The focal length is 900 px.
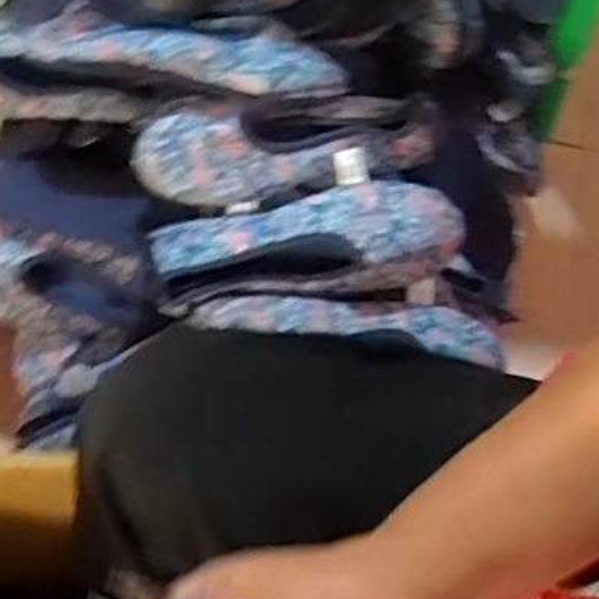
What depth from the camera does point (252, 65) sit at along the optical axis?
731 mm

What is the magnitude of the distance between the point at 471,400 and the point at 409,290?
0.267 metres

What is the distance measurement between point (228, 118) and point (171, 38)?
8.3cm

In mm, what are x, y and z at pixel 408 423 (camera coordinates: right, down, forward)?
(56, 63, 488)

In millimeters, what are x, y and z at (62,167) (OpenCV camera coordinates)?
(-223, -125, 828)

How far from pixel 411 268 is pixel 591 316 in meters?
0.319

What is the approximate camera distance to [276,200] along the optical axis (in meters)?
0.761

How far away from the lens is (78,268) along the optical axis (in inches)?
31.52

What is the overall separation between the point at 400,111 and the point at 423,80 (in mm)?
200

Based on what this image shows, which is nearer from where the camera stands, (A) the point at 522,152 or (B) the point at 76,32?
(B) the point at 76,32

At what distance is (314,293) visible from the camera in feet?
2.482

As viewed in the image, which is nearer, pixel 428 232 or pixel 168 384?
pixel 168 384

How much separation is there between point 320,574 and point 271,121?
45.8 centimetres

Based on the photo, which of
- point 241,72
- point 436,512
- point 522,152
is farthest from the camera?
point 522,152

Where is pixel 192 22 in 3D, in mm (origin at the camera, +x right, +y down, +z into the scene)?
(-102, -262, 820)

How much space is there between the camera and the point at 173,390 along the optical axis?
468mm

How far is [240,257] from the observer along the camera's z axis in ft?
2.374

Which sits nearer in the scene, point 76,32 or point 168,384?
point 168,384

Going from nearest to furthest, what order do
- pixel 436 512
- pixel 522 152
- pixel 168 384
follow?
pixel 436 512
pixel 168 384
pixel 522 152

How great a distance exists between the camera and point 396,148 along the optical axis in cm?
77.7

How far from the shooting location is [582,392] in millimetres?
421

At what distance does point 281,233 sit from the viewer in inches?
28.78

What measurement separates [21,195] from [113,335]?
5.94 inches
